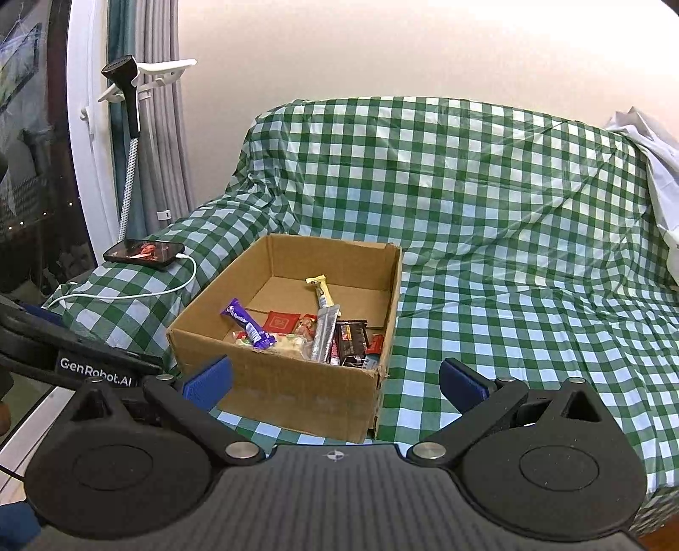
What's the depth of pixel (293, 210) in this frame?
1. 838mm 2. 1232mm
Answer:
1. 838mm
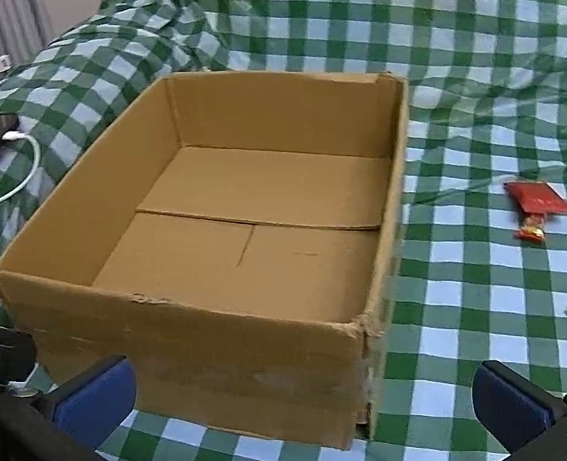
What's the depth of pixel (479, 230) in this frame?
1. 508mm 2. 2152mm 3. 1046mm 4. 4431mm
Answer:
1. 508mm
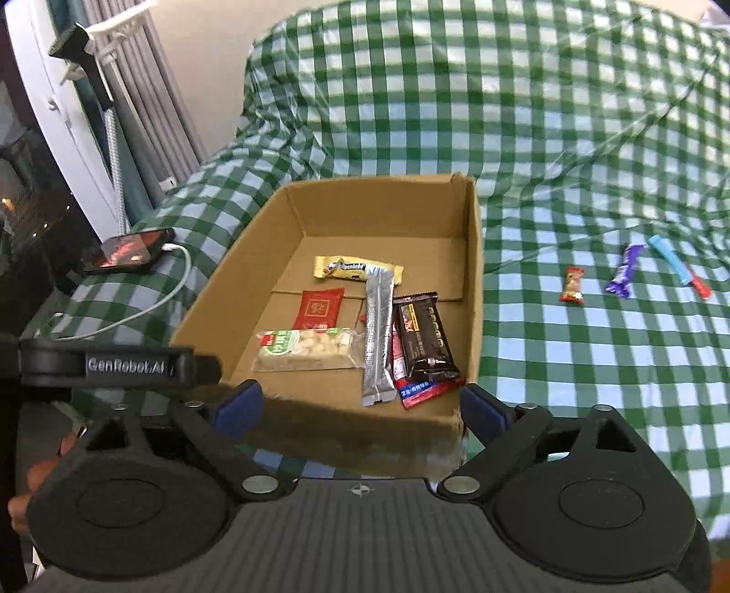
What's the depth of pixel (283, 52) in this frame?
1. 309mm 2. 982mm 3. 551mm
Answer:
3. 551mm
